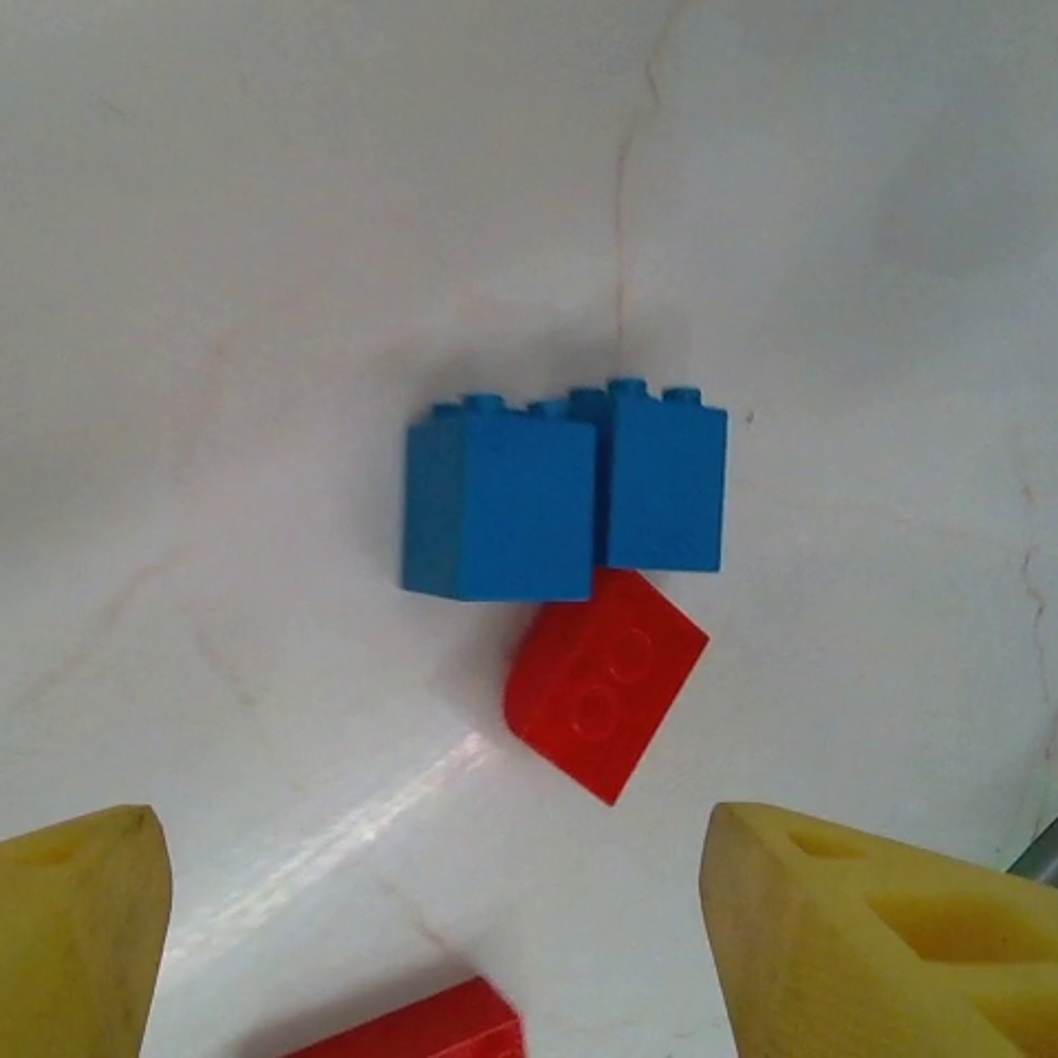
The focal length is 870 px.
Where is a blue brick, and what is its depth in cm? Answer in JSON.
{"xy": [499, 479], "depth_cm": 17.7}
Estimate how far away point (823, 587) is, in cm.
25.7
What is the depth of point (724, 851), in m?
0.087
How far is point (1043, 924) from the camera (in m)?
0.065
